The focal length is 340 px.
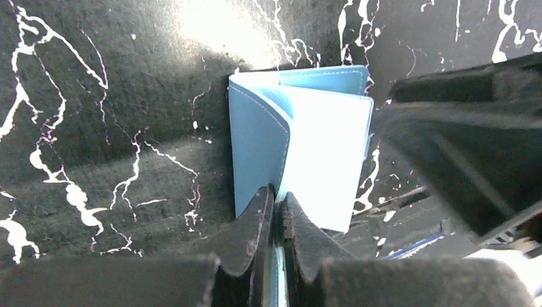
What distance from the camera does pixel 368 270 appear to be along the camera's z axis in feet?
0.107

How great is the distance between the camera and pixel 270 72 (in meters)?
0.187

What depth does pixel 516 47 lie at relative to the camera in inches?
10.29

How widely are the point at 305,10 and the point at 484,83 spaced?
9.7 centimetres

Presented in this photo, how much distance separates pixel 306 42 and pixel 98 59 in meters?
0.104

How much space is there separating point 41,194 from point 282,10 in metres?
0.150

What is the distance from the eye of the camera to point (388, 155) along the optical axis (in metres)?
0.261

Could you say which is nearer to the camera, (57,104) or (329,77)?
(57,104)

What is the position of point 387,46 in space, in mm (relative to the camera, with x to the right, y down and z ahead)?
(73, -67, 210)

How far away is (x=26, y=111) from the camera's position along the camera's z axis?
0.149m

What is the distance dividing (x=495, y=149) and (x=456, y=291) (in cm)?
13.2

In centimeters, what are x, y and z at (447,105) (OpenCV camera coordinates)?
(7.8, -2.1, 14.6)

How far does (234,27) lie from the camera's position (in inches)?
6.59

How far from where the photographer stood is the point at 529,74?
15.0cm

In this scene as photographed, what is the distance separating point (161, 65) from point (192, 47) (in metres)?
0.017

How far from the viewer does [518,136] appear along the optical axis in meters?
0.129

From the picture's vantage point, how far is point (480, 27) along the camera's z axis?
23.5 centimetres

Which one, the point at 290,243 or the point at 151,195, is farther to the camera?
the point at 151,195

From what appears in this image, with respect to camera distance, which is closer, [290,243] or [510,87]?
[290,243]

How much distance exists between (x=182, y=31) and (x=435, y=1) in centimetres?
15.7

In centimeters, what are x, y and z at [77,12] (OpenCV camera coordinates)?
(-7.9, -5.7, 14.0)

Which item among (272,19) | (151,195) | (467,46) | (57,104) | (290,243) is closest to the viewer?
(290,243)

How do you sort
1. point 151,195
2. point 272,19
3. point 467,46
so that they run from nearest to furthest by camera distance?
point 272,19, point 151,195, point 467,46
